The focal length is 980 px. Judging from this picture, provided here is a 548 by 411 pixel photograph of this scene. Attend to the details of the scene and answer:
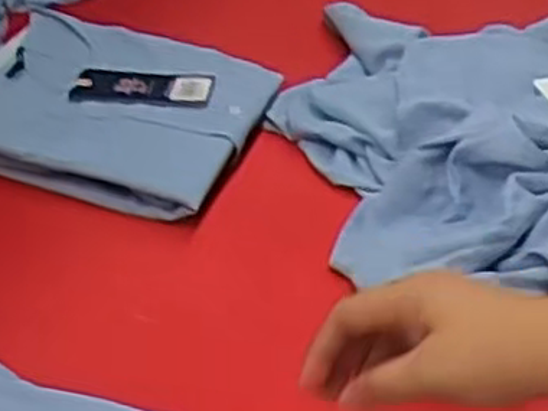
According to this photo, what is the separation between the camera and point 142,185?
777mm

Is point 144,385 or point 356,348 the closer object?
point 356,348

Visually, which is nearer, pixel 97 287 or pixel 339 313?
pixel 339 313

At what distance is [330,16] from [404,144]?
24.4 cm

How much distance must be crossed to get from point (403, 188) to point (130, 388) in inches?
10.39

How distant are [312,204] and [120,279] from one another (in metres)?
0.167

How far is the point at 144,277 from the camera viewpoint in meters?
0.724

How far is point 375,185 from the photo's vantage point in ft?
2.695

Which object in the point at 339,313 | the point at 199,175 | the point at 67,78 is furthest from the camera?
the point at 67,78

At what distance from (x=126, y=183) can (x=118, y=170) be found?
0.012 meters

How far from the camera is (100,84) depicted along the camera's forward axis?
0.871 meters

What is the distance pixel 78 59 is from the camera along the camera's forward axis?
2.941 feet

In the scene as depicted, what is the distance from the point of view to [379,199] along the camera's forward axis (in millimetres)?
779

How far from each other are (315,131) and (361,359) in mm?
333

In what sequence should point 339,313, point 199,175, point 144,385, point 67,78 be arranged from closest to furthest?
point 339,313 → point 144,385 → point 199,175 → point 67,78

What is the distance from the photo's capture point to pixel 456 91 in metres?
0.846

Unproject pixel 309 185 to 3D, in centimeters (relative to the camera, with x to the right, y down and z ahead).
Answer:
(3.0, -1.7, 81.4)

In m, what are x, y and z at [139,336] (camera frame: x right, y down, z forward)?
(-0.096, 0.094, 0.696)

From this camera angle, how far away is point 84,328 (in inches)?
28.21

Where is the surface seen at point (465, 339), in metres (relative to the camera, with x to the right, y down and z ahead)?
(0.094, 0.066, 0.474)

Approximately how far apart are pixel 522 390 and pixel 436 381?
1.67 inches

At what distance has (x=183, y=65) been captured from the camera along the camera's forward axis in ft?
2.883
